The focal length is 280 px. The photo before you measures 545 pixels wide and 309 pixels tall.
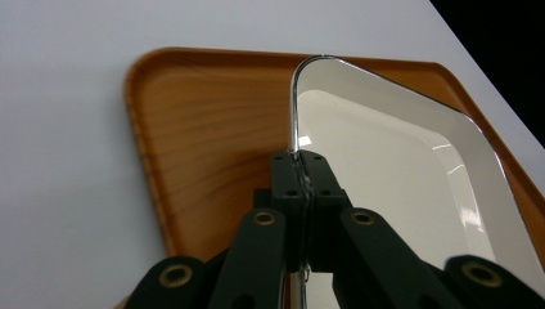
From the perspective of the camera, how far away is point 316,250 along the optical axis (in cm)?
7.6

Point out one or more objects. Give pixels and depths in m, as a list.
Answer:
- dish [397,174]: 0.161 m
- tray [206,129]: 0.158 m

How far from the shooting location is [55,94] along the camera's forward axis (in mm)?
130

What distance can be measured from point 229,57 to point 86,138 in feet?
0.324

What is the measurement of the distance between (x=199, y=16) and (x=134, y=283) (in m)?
0.178

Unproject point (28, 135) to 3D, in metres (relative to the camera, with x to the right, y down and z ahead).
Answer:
(-0.103, -0.008, 0.117)

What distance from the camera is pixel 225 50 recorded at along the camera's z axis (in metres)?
0.182

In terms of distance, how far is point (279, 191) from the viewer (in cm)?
7.7

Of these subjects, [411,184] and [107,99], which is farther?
[411,184]

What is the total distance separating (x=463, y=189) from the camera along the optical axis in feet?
0.574

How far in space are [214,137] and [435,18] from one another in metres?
0.490

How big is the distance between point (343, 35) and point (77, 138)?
10.44 inches

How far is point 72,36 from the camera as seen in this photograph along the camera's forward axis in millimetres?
147

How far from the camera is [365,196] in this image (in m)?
0.140

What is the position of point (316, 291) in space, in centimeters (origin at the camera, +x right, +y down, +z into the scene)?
(1.5, 4.6, 9.3)

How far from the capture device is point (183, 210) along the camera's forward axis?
0.131m

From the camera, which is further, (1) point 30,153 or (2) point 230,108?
(2) point 230,108

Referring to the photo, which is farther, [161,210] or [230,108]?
[230,108]
